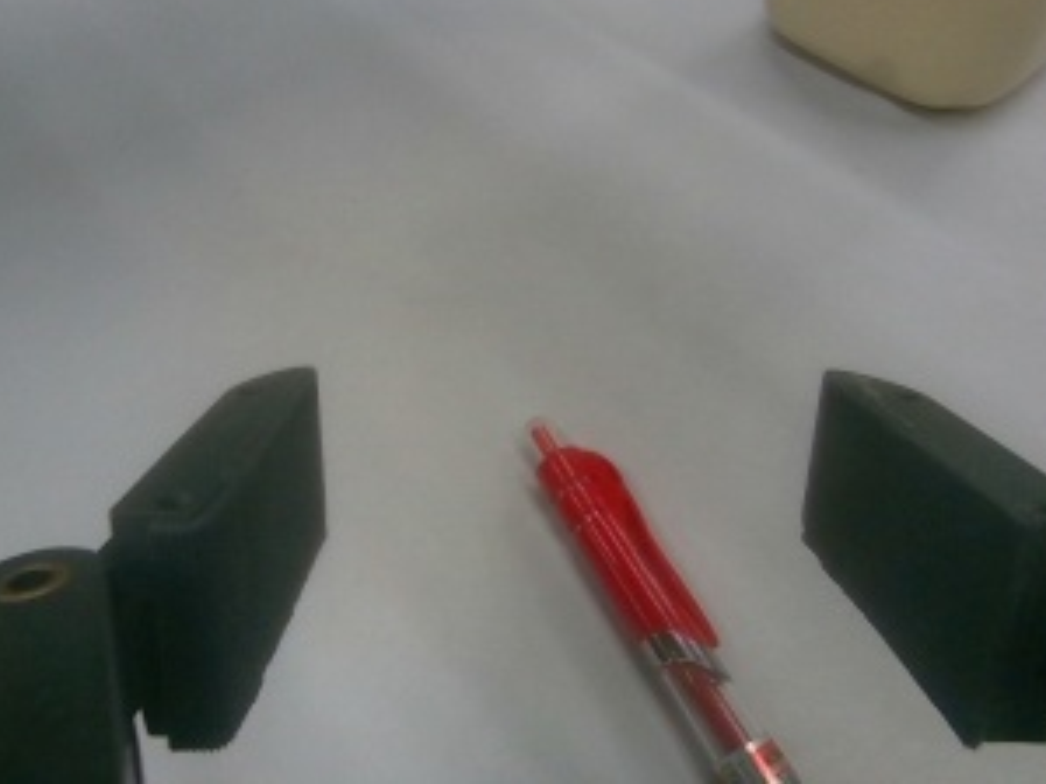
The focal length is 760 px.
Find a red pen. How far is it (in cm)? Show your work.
Location: (659, 610)
Endpoints: (628, 626), (688, 589)
Size in pixels = √((688 - 628)² + (626 - 589)²) = 70 px
True size ≈ 1.4 cm
Distance = focal length · true size / size in pixels = 760 · 1.4 / 70 = 15.2 cm
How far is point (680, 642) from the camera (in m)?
0.143
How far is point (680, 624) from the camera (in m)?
0.145
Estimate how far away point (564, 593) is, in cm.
15.8
